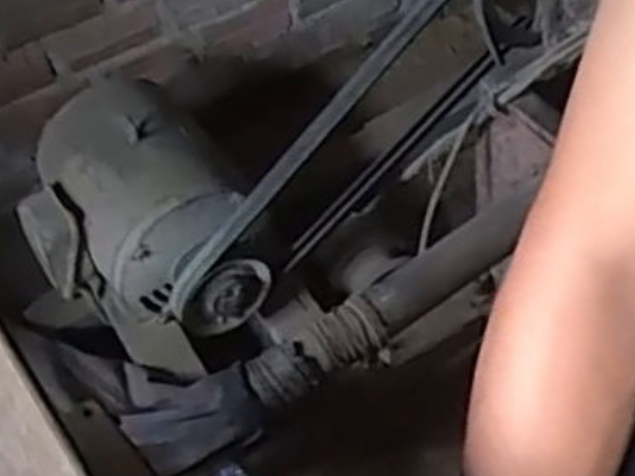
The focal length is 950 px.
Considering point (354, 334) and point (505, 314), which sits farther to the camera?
point (354, 334)

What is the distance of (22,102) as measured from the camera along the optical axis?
1.77m

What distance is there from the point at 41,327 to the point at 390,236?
1.994 feet

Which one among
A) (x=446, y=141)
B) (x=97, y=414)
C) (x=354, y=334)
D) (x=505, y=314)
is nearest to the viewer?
(x=505, y=314)

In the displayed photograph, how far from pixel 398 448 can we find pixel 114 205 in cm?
59.9

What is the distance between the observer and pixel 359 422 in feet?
5.25

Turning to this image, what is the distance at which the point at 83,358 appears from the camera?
4.968 feet

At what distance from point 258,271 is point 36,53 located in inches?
24.49

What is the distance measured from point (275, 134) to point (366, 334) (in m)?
0.94

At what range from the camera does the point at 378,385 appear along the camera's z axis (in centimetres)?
158.4

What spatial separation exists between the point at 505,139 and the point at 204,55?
0.78 meters

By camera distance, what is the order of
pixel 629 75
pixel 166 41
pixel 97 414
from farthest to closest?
pixel 166 41 → pixel 97 414 → pixel 629 75

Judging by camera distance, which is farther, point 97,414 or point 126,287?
point 126,287

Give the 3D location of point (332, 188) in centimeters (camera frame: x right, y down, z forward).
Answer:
(2.9, -9.2, 179.3)

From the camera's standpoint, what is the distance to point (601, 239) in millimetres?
342

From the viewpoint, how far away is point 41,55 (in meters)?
1.72

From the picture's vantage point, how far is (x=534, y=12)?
1.38 m

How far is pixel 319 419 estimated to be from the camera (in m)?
1.59

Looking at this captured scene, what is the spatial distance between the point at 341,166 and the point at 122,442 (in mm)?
1125

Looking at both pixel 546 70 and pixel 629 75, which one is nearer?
pixel 629 75

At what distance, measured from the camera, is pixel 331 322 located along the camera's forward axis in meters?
1.18

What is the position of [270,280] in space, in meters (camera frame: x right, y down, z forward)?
(-0.072, 0.065, 1.476)

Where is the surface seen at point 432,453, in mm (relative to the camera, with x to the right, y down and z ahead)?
(187, 349, 1556)
